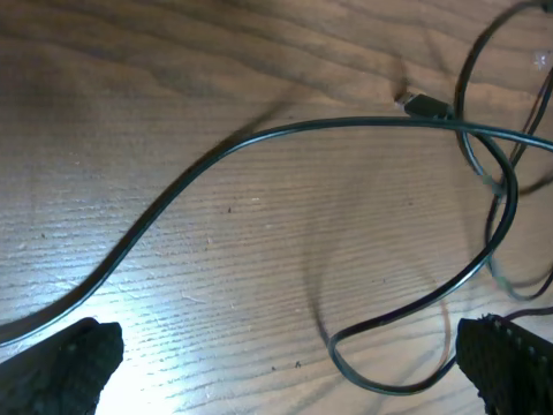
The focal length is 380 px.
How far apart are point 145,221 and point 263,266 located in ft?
0.227

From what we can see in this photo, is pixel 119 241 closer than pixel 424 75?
Yes

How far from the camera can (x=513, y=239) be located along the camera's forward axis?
0.327 meters

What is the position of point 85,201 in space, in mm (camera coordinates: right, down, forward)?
(-83, -3, 167)

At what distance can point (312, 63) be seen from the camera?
0.207 metres

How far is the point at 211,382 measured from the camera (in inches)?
8.26

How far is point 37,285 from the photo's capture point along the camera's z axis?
0.163m

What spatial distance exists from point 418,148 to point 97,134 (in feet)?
0.648

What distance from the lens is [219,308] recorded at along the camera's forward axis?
20.5cm

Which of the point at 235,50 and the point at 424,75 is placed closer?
the point at 235,50

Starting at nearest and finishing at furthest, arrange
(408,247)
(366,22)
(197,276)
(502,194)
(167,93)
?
(167,93) < (197,276) < (366,22) < (408,247) < (502,194)

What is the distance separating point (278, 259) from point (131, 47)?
0.425 ft

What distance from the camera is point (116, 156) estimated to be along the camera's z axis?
0.556 feet

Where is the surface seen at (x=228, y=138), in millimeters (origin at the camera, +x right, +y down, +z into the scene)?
(-24, -35, 192)

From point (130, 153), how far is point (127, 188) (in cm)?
1.6

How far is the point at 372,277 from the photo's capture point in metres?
0.254

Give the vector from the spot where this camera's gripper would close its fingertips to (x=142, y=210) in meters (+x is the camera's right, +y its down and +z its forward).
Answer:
(-0.066, -0.032, 0.083)

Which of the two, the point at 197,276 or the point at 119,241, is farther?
the point at 197,276

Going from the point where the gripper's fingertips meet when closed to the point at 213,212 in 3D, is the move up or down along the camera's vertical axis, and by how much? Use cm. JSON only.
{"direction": "up", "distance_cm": 3.1}

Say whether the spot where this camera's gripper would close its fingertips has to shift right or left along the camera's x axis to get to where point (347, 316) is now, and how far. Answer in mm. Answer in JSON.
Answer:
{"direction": "right", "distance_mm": 45}

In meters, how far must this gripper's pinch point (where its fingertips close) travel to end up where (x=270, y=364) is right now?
0.145

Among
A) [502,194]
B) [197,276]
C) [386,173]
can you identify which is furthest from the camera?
[502,194]

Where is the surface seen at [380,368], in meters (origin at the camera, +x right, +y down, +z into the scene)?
(0.077, 0.119, 0.273)

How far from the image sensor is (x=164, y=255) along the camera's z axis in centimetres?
18.7

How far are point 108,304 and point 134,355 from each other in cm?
3.0

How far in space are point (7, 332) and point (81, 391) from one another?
105 mm

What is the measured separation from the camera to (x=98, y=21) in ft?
0.518
